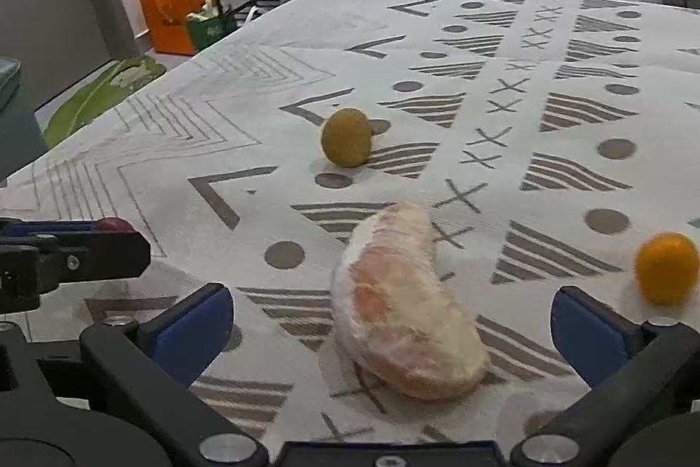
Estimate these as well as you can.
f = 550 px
Query: To reach the small orange at [667, 258], which is stationary, would the yellow-green fruit at [347, 129] move closer to the camera or farther from the camera?
Result: closer
Query: In the image, should the small orange at [667, 258] move up or down to reach the yellow-green fruit at [347, 129]?
Result: up
Query: Is the width of the yellow-green fruit at [347, 129] larger than 0.4 in?
Result: yes
